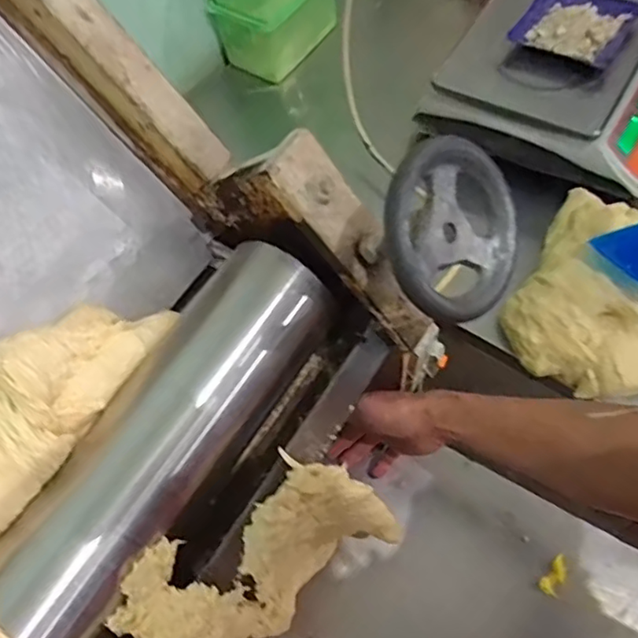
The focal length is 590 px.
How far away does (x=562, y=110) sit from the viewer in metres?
0.785

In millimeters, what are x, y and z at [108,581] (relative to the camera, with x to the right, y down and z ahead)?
(-148, 186, 399)

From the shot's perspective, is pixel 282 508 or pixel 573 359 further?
pixel 573 359

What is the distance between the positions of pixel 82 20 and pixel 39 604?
422mm

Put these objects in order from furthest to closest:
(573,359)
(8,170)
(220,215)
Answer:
(573,359), (220,215), (8,170)

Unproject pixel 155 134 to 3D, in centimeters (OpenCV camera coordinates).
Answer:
(-13.5, -15.0, 50.9)

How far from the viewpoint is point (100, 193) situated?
0.538m

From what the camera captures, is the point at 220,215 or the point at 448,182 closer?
the point at 448,182

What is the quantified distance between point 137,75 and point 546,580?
0.652 m

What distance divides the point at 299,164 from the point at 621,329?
427mm

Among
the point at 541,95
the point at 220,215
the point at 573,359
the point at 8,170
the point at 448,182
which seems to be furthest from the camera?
the point at 541,95

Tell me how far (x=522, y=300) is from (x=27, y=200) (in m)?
0.534

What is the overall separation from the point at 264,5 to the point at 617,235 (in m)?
0.599

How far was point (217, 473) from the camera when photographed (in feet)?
1.714

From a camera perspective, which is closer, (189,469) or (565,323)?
(189,469)

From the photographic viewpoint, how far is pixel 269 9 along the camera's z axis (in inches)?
36.17

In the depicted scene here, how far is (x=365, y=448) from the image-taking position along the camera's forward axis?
721 mm

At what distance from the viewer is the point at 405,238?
381 millimetres

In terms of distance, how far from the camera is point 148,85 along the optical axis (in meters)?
0.497

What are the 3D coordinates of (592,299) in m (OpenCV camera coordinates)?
(0.311, -0.020, 0.668)

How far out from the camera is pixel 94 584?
1.293ft

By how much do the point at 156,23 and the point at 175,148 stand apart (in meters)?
0.487

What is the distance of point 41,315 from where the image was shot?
510 mm
